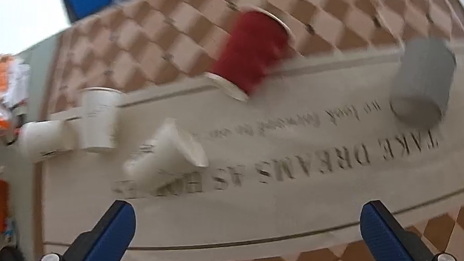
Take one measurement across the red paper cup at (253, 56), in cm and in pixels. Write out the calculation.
Physical size ≈ 7.0 cm
Opposite edges: (227, 41), (272, 67)
Size in pixels = √((272 − 227)² + (67 − 41)²) = 52 px
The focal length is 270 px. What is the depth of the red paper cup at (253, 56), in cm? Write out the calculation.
Distance = focal length × physical size / size in pixels = 270 × 7.0 / 52 = 36.3 cm
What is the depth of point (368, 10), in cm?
42.3
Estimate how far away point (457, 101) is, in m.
0.343
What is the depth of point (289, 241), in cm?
31.9
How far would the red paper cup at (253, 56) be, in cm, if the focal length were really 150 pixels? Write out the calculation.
Distance = focal length × physical size / size in pixels = 150 × 7.0 / 52 = 20.2 cm
